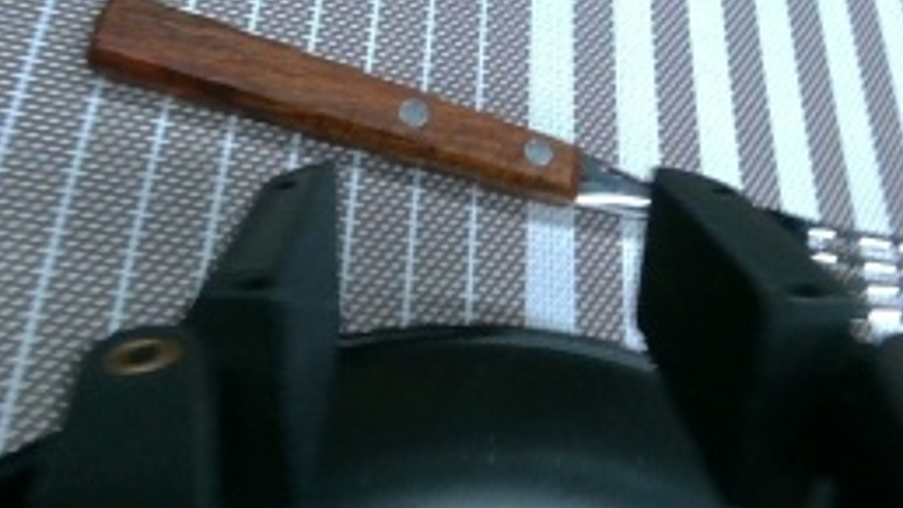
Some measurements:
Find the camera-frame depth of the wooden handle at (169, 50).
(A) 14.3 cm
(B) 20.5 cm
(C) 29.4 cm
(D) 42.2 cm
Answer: A
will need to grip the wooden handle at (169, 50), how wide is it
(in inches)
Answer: 0.6 in.
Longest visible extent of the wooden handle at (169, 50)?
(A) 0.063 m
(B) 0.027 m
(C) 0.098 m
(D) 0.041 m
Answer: C
